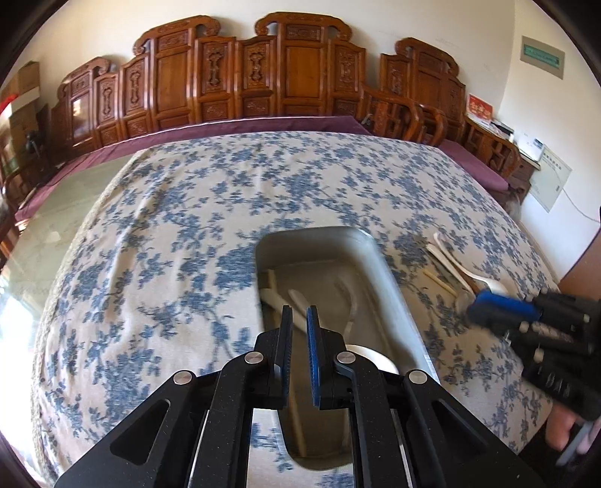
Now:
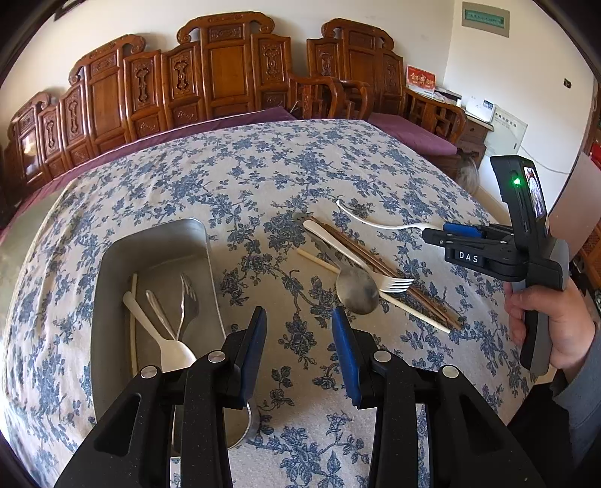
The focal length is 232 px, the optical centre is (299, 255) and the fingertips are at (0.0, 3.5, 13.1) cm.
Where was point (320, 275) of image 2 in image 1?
[442, 294]
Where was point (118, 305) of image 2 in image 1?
[258, 302]
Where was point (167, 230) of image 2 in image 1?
[325, 233]
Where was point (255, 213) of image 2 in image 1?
[382, 228]
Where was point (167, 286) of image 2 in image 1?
[312, 288]
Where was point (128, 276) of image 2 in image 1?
[260, 270]
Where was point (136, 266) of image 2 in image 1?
[273, 262]
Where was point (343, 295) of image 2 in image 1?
[461, 313]
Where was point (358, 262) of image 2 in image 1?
[466, 287]
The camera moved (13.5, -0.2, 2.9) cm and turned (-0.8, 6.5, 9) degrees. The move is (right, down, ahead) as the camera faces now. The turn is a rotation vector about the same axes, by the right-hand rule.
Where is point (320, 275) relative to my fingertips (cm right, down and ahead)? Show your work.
Same point in image 1: (442, 294)
Lens distortion: too large to triangulate
Depth by eye ≈ 24.3 cm
Right of the camera = (x - centre x) × depth / focal length = (320 - 299) × 24.3 / 232 = 2.2 cm
Down from the camera = (y - centre y) × depth / focal length = (275 - 255) × 24.3 / 232 = 2.1 cm
From the fingertips = (right, down, depth) - fingertips = (2.2, 2.1, 24.3) - (0.0, 3.5, 13.1) = (2.2, -1.4, 11.2) cm
Would closing now pinch that exact spot? no
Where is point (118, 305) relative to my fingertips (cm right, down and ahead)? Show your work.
Same point in image 1: (258, 302)
Lens distortion: too large to triangulate
Depth by eye ≈ 18.1 cm
Right of the camera ≈ -18.7 cm
Down from the camera ≈ 5.2 cm
From the fingertips = (right, down, depth) - fingertips = (-18.7, 5.2, 18.1) - (0.0, 3.5, 13.1) = (-18.7, 1.7, 5.0) cm
Would closing now pinch that exact spot? no
